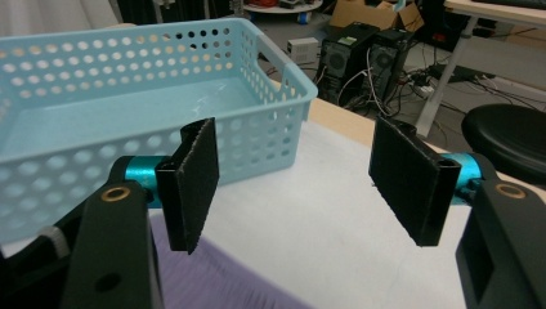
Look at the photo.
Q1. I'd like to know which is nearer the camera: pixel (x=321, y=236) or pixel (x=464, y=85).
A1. pixel (x=321, y=236)

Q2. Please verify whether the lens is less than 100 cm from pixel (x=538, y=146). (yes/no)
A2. yes

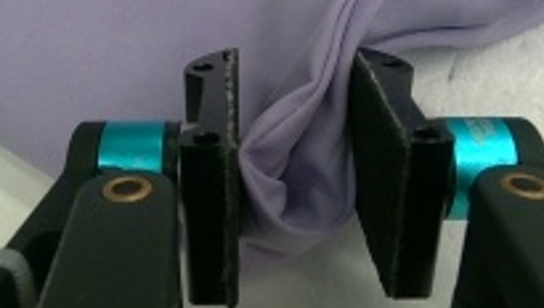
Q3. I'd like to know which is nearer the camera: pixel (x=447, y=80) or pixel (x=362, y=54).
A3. pixel (x=362, y=54)

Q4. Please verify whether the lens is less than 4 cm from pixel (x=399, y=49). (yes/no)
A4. no

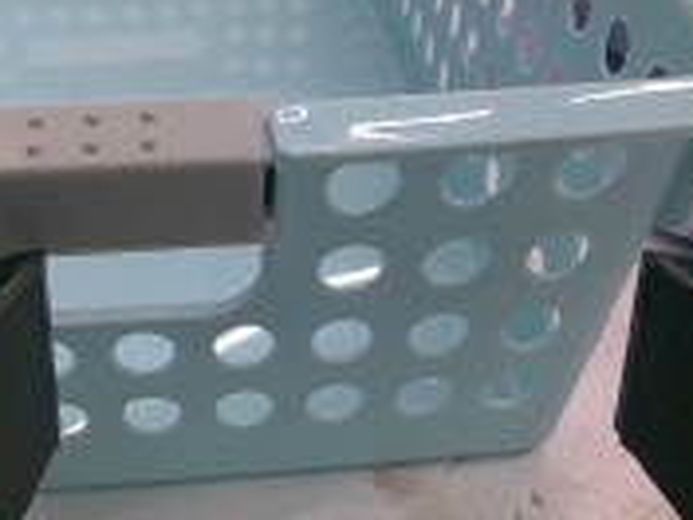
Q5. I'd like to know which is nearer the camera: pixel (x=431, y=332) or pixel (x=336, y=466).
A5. pixel (x=431, y=332)

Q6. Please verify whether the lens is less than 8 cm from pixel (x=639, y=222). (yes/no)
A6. no

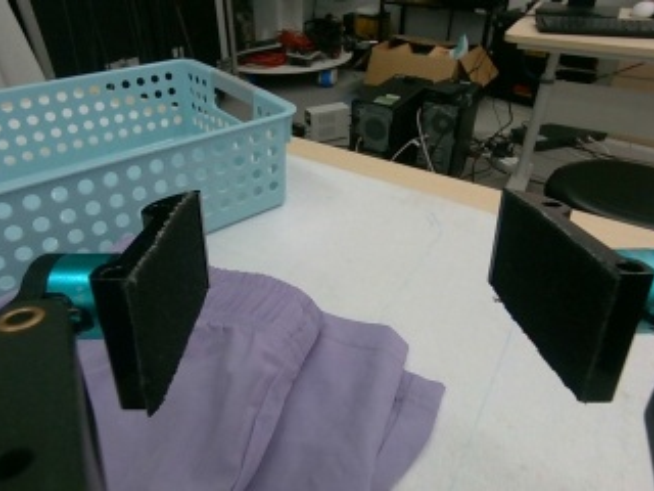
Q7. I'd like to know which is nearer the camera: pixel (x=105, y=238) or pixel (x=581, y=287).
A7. pixel (x=581, y=287)

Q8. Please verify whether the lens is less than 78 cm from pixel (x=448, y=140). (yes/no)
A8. no

